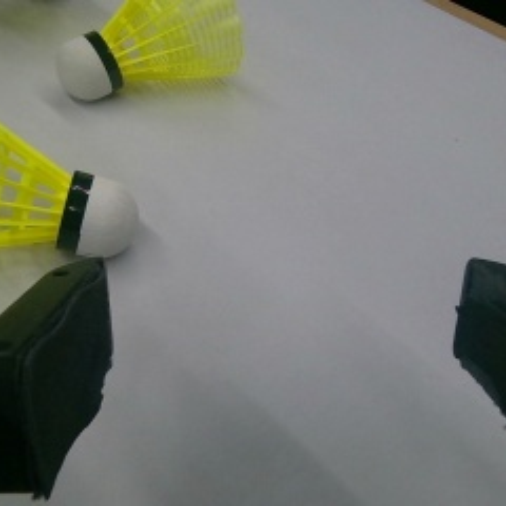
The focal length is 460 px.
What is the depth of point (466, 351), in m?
0.092
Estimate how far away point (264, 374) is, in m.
0.139
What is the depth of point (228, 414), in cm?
12.9
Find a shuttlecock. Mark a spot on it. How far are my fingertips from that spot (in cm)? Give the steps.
Where the fingertips would meet: at (279, 279), depth ≈ 11.2 cm
Shuttlecock: at (167, 39), depth ≈ 20.8 cm
Ahead = object depth - fingertip depth = 20.8 - 11.2 = 9.6 cm
Right of the fingertips ≈ -4.3 cm
Down from the fingertips ≈ -10.4 cm
Total distance = √(ahead² + right² + down²) = √(9.6² + (-4.3)² + (-10.4)²) = 14.8 cm
